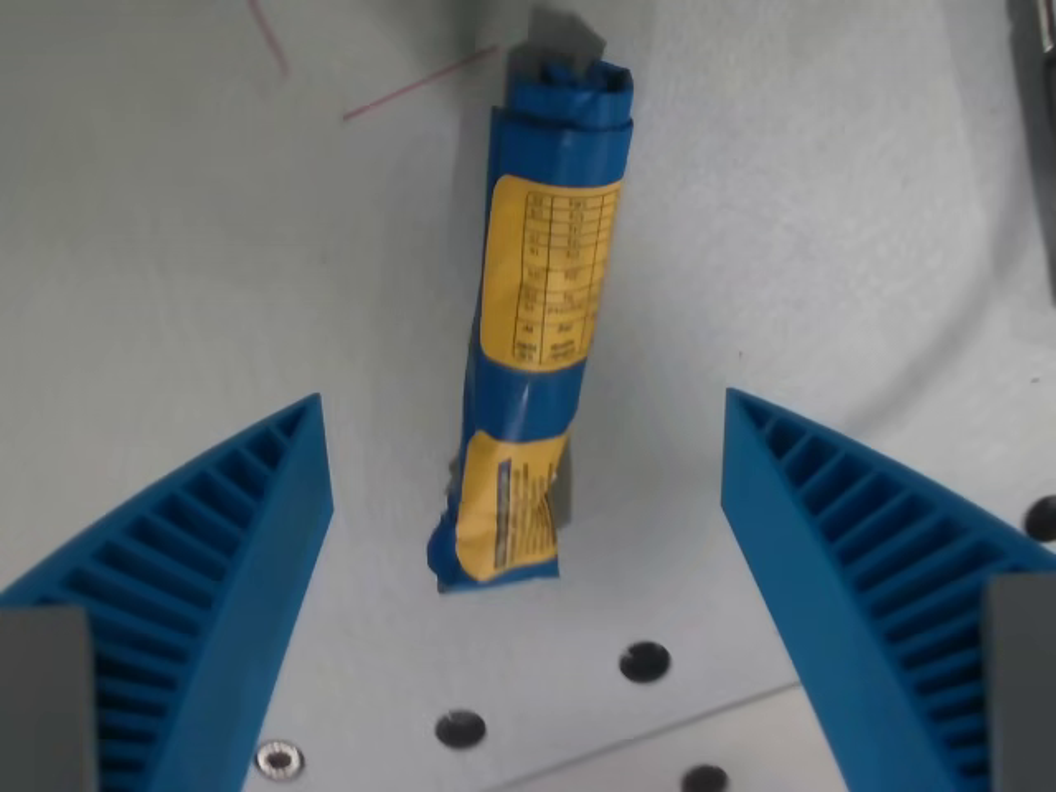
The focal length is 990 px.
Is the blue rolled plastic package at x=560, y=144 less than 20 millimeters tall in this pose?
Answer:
no
